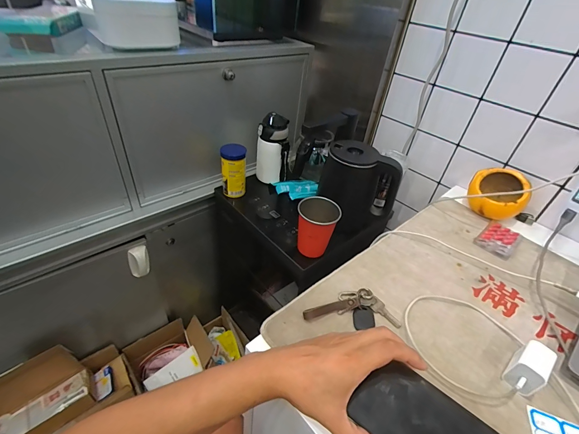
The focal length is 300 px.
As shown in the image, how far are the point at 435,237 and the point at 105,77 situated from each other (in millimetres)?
622

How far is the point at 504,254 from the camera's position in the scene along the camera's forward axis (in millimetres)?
504

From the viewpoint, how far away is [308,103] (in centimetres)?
85.7

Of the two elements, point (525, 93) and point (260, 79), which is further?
point (260, 79)

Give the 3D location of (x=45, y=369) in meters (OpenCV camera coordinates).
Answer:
(-0.629, 0.394, 0.764)

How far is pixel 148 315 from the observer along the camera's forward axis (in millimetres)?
1097

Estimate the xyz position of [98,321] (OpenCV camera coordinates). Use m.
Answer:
(-0.555, 0.304, 0.861)

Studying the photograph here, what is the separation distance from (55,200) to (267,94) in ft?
1.855

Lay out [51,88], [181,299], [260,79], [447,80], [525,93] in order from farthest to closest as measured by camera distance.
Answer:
1. [181,299]
2. [260,79]
3. [447,80]
4. [525,93]
5. [51,88]

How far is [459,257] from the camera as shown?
491mm

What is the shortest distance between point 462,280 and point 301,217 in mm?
278

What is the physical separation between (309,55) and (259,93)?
6.44 inches

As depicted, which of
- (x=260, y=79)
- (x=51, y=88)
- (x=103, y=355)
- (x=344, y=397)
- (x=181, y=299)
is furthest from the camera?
(x=181, y=299)

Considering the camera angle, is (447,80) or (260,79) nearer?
(447,80)

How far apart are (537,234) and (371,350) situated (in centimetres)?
51.5

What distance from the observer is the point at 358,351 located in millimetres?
281

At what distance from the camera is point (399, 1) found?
603 millimetres

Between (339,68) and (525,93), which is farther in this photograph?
(339,68)

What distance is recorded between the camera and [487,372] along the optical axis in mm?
344

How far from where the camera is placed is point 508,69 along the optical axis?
0.547m

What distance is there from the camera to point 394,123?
2.451 ft

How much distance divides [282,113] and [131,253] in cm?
53.5

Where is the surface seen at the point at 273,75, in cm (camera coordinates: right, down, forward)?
(-3.9, -35.4, 73.9)
